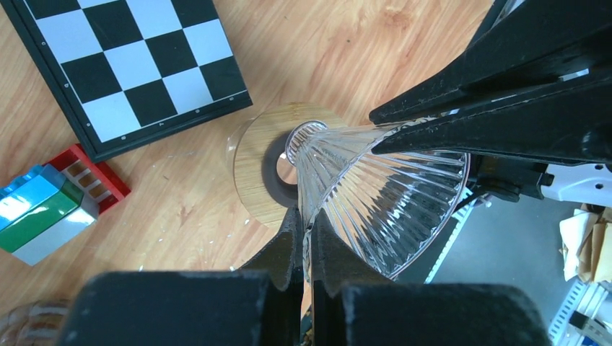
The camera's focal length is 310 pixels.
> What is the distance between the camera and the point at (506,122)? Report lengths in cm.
approximately 8.1 centimetres
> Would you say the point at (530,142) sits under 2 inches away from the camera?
no
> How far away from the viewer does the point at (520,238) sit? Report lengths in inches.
approximately 21.3 inches
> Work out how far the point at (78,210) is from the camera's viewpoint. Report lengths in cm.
approximately 27.1 centimetres
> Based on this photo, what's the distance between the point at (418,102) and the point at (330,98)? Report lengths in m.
approximately 0.292 metres
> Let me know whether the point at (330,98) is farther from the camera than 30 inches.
no
